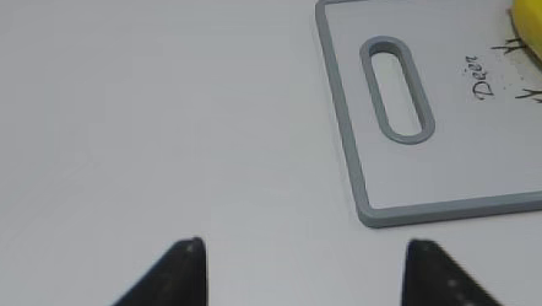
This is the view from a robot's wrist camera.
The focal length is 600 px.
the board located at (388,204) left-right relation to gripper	Right
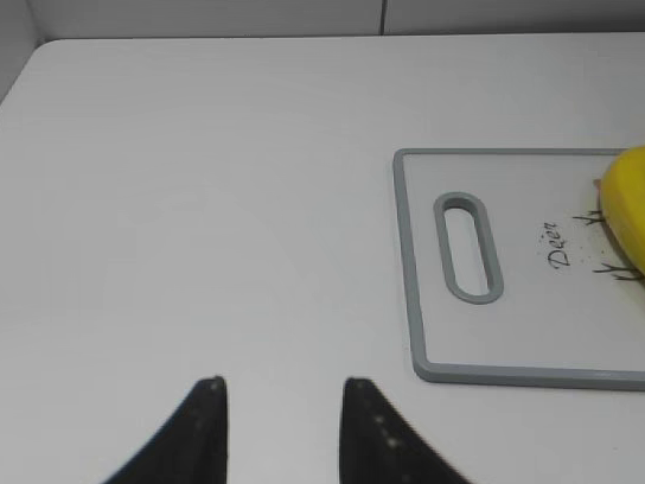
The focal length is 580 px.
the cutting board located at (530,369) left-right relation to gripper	Right
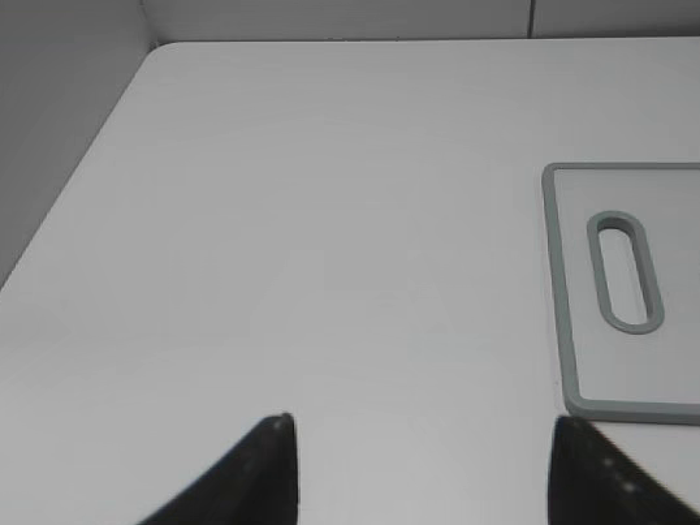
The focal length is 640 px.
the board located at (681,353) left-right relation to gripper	Right
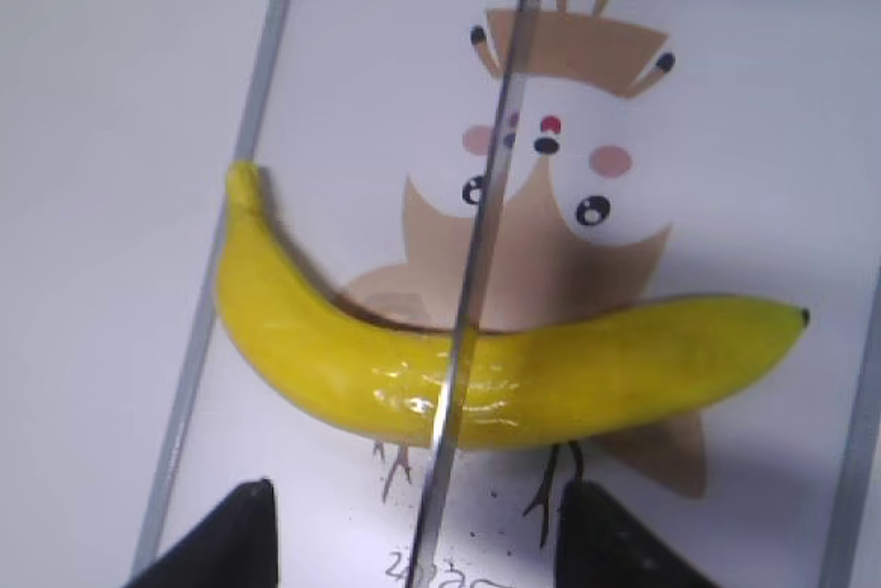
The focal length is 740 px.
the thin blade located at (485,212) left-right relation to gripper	Right
